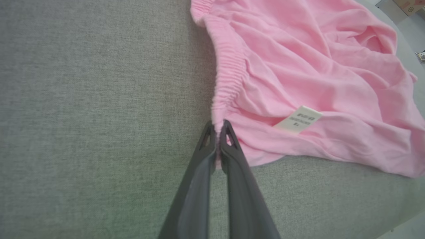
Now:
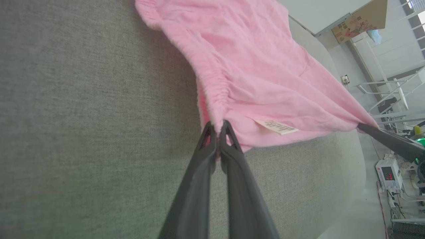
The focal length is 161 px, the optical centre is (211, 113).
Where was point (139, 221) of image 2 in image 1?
[156, 154]
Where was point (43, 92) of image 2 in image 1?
[82, 42]
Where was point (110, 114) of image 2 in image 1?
[131, 60]
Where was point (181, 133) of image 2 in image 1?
[198, 79]
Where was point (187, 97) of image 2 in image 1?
[203, 48]
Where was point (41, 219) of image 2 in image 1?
[73, 137]
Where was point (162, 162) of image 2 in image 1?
[179, 104]
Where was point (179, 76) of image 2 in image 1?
[194, 30]
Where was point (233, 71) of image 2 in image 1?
[250, 17]
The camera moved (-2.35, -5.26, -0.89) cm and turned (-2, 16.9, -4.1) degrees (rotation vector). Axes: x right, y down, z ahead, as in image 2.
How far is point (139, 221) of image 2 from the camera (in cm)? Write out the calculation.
Match in image 1: (156, 154)
Lens distortion: small
Without the rotation = (156, 154) rotated by (2, -16.9, 4.1) degrees = (93, 148)
Disparity in y = 148 − 221 = -73 px
Pixels from centre = 148 − 113 = 35 px
Depth = (focal length × move down − pixels from centre × move ahead) / disparity = (161 × (-5.26) − 35 × (-0.89)) / (-73) = (-846.86 − (-31.15)) / (-73) = -815.71 / (-73) = 11.2 cm
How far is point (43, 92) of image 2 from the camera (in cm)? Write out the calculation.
Match in image 1: (82, 42)
Lens distortion: too large to triangulate
Depth by eye ≈ 9.3 cm
